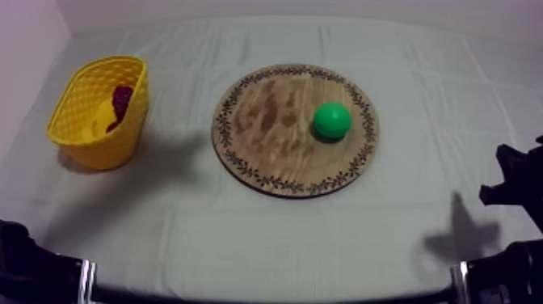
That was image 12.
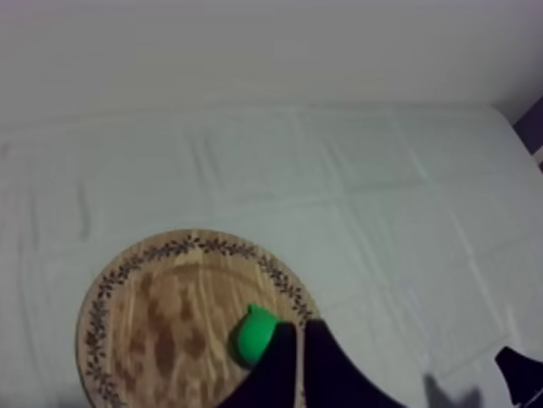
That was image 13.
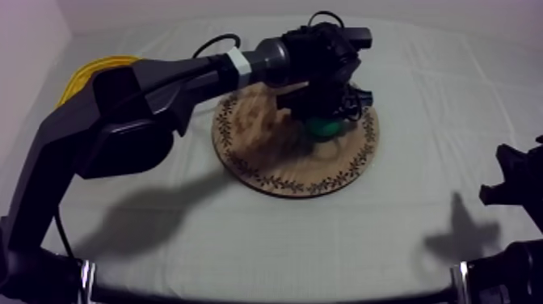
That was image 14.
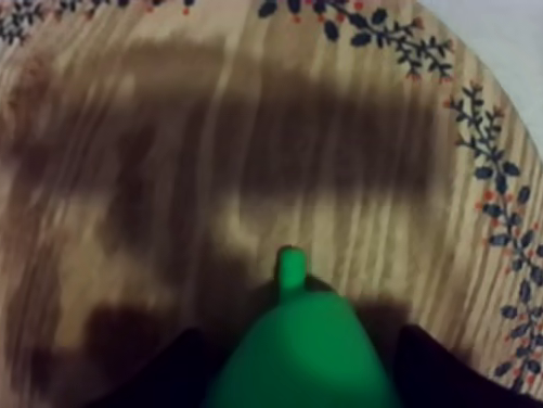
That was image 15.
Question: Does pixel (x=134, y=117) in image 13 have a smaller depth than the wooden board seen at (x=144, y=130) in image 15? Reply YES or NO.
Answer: NO

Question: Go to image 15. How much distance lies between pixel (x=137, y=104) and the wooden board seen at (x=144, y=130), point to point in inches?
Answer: 0.4 in

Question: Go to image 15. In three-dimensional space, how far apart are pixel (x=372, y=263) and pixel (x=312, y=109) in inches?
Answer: 2.2 in

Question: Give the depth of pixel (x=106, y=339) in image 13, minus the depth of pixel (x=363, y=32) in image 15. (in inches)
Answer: 12.7 in

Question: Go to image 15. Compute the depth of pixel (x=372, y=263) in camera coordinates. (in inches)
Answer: 5.6 in

